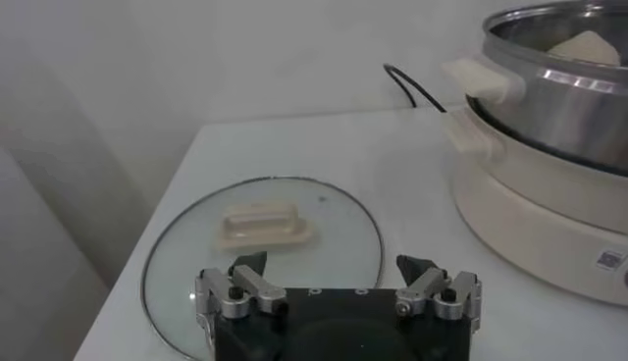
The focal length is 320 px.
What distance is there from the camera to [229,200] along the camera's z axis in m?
0.466

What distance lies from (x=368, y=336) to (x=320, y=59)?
575 mm

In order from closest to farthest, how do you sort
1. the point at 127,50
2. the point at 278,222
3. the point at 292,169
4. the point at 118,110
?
the point at 278,222 → the point at 292,169 → the point at 127,50 → the point at 118,110

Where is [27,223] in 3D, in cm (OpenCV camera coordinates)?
(-50.3, 7.2, 55.9)

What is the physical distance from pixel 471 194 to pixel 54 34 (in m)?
0.723

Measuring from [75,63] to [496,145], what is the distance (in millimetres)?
703

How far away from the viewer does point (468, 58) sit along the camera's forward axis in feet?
1.089

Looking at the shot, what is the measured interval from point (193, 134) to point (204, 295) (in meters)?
0.579

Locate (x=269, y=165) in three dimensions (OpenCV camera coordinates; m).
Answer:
(-0.078, -0.028, 0.544)

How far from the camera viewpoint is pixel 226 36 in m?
0.585

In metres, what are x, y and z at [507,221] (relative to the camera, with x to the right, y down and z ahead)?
(0.204, 0.042, 0.341)

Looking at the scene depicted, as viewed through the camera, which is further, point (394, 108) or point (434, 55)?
point (394, 108)

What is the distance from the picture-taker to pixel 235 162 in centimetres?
55.8

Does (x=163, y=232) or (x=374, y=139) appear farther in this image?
(x=374, y=139)

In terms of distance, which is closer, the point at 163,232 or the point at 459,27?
the point at 163,232

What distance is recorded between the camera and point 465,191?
405 mm

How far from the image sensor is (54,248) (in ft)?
2.005

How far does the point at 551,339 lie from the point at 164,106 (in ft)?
2.295

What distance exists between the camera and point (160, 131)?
678 mm

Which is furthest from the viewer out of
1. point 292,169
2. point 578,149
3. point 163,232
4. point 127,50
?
point 127,50

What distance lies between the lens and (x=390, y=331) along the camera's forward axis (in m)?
0.134

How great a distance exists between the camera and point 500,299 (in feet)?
1.082

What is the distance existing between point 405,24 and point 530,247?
45.0 cm
